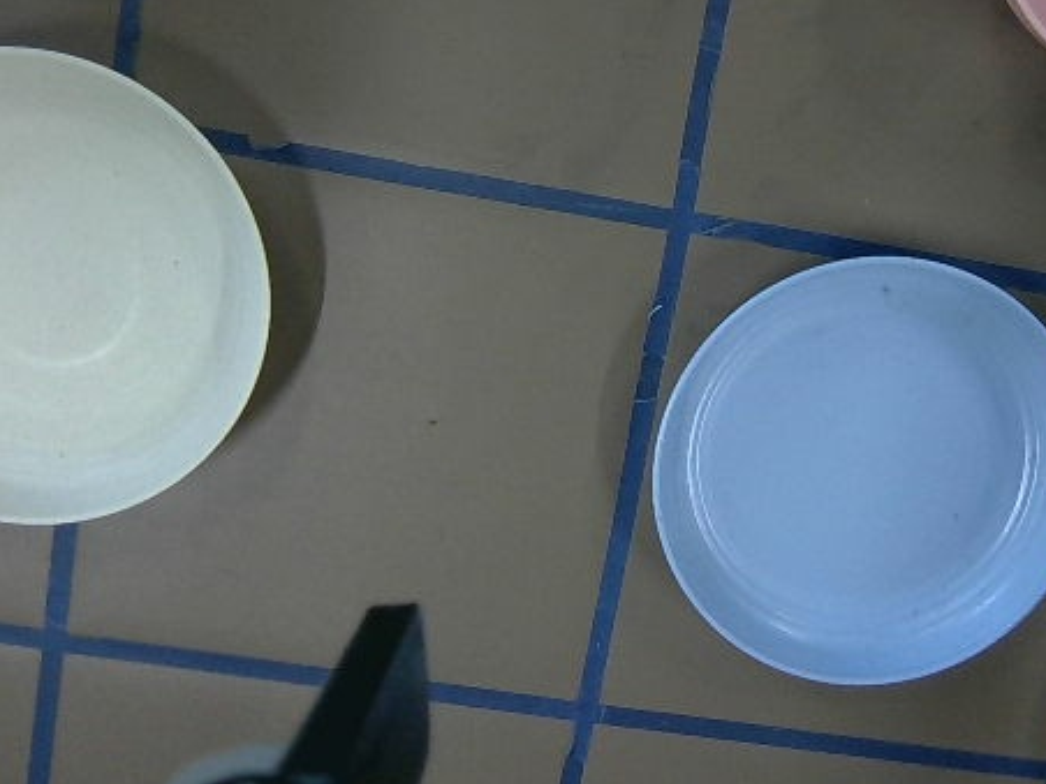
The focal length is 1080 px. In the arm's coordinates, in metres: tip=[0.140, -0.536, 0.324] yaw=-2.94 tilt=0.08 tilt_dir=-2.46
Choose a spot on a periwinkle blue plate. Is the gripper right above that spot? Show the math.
Periwinkle blue plate: pixel (871, 468)
Spot straight below the gripper: (642, 310)
Error right in the image: about 0.107 m
Error up in the image: about -0.078 m
Image right, in the arm's axes = (cos(yaw), sin(yaw)) = (cos(-2.94), sin(-2.94)) = (-0.980, -0.200)
Image up, in the arm's axes = (-sin(yaw), cos(yaw)) = (0.200, -0.980)
Move = error right * image right + error up * image up = 0.107 * (-0.980, -0.200) + (-0.078) * (0.200, -0.980) = (-0.120, 0.055) m
Goal = tip + move = (0.140, -0.536) + (-0.120, 0.055) = (0.020, -0.481) m
Length of the move = sqrt((-0.120)^2 + 0.055^2) = 0.132 m
Lined up (within 0.02 m)? 0.132 >= 0.02, so no
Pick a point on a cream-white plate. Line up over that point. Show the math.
Cream-white plate: pixel (84, 283)
Spot straight below the gripper: (642, 310)
Error right in the image: about -0.242 m
Error up in the image: about 0.020 m
Image right, in the arm's axes = (cos(yaw), sin(yaw)) = (cos(-2.94), sin(-2.94)) = (-0.980, -0.200)
Image up, in the arm's axes = (-sin(yaw), cos(yaw)) = (0.200, -0.980)
Move = error right * image right + error up * image up = -0.242 * (-0.980, -0.200) + 0.020 * (0.200, -0.980) = (0.241, 0.029) m
Goal = tip + move = (0.140, -0.536) + (0.241, 0.029) = (0.381, -0.507) m
Length of the move = sqrt(0.241^2 + 0.029^2) = 0.243 m
Lined up before moving (within 0.02 m)? 0.243 >= 0.02, so no
